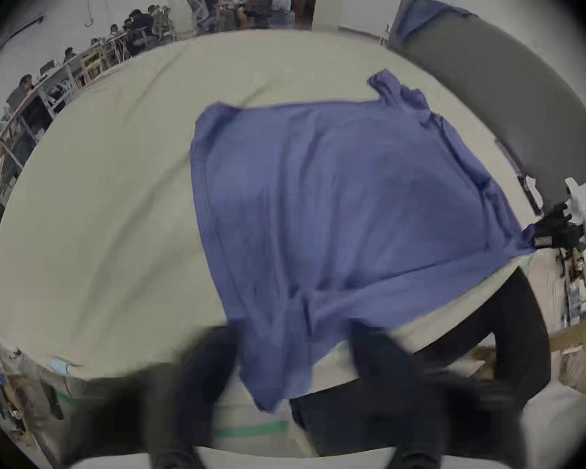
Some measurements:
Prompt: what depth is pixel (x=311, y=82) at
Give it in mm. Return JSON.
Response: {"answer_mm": 408}

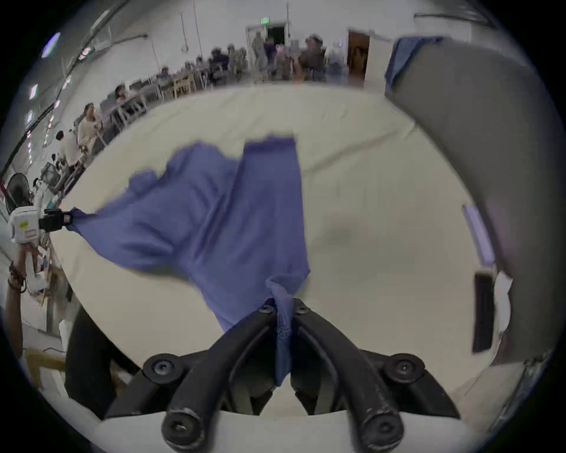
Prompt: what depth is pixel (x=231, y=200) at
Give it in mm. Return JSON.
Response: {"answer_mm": 268}

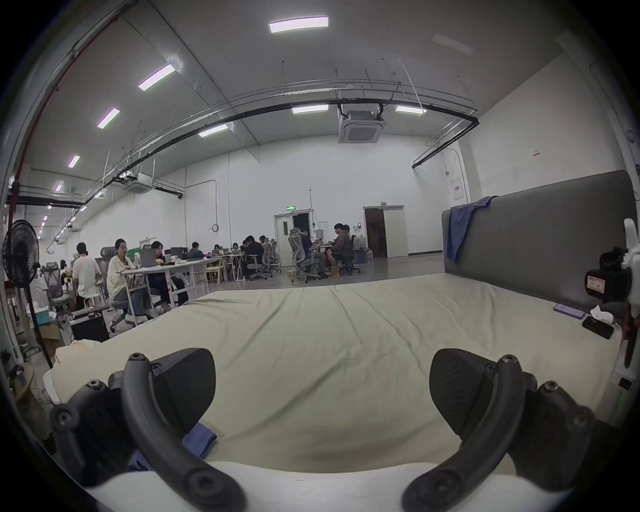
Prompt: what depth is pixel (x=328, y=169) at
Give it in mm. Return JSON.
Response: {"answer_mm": 7091}

